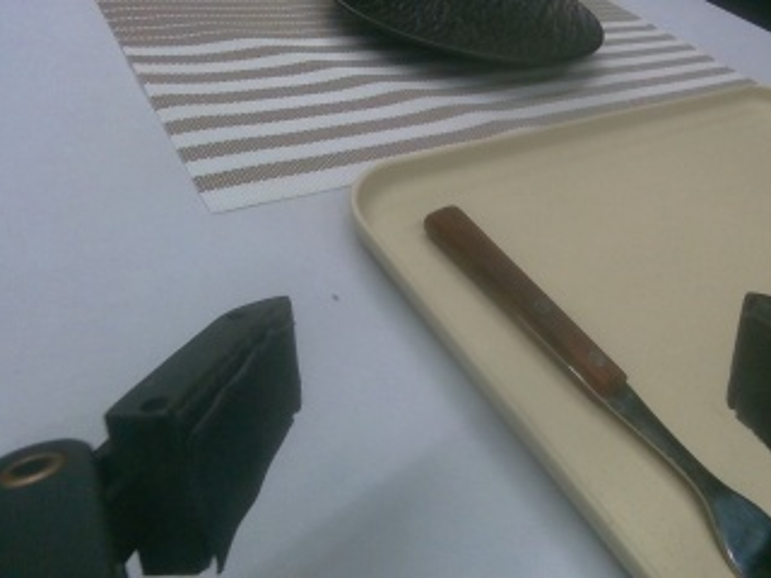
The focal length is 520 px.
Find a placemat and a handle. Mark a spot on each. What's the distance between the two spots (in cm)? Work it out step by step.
Placemat: at (295, 97), depth ≈ 27.4 cm
Handle: at (468, 246), depth ≈ 20.0 cm
Offset in the image plane ≈ 12.4 cm
Depth offset = 27.4 − 20.0 = 7.4 cm
Distance = √(offset in the image plane² + depth offset²) = √(12.4² + 7.4²) = 14.4 cm
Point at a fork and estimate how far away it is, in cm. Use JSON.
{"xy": [762, 550], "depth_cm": 14.3}
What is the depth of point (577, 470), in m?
0.150
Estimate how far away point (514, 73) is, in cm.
35.0
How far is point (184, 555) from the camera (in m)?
0.064
